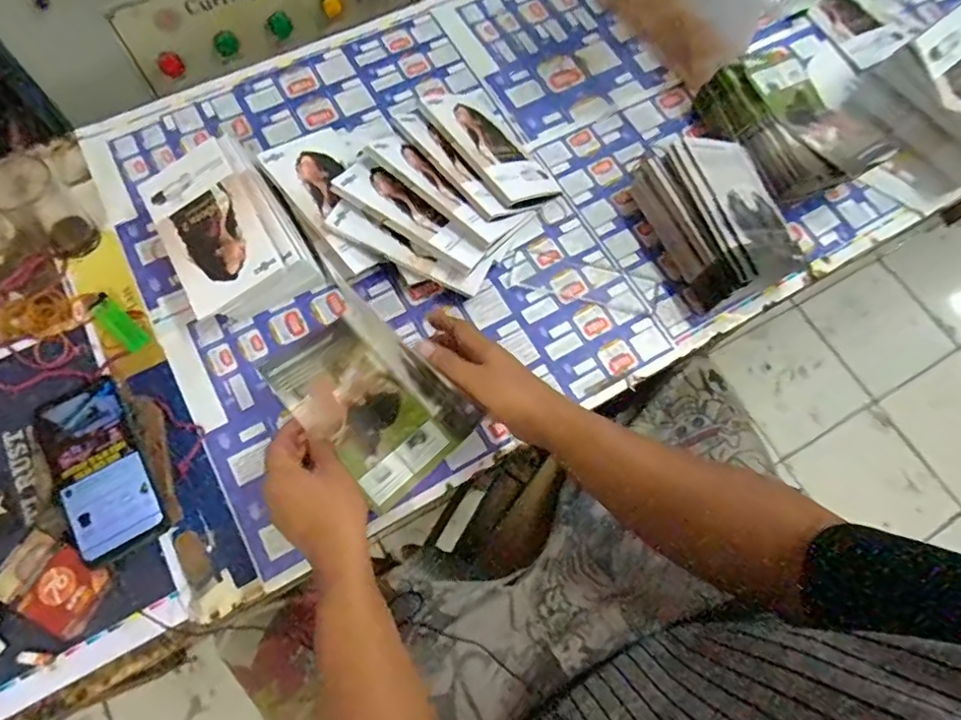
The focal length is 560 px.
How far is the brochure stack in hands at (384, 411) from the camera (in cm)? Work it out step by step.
Edge pixels: (292, 342), (424, 478)
True size across the view ≈ 18.3 cm
Size in pixels = √((424 - 292)² + (478 - 342)²) = 190 px
Distance from the camera = focal length × true size / size in pixels = 560 × 18.3 / 190 = 53.9 cm
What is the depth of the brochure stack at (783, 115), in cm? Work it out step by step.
Edge pixels: (752, 54), (831, 187)
True size across the view ≈ 18.8 cm
Size in pixels = √((831 - 752)² + (187 - 54)²) = 155 px
Distance from the camera = focal length × true size / size in pixels = 560 × 18.8 / 155 = 67.9 cm
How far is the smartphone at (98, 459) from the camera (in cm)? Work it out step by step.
Edge pixels: (67, 395), (124, 552)
True size across the view ≈ 14.7 cm
Size in pixels = √((124 - 67)² + (552 - 395)²) = 167 px
Distance from the camera = focal length × true size / size in pixels = 560 × 14.7 / 167 = 49.3 cm
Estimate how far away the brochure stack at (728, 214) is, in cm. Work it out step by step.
Edge pixels: (672, 140), (750, 294)
True size across the view ≈ 19.7 cm
Size in pixels = √((750 - 672)² + (294 - 140)²) = 173 px
Distance from the camera = focal length × true size / size in pixels = 560 × 19.7 / 173 = 63.8 cm
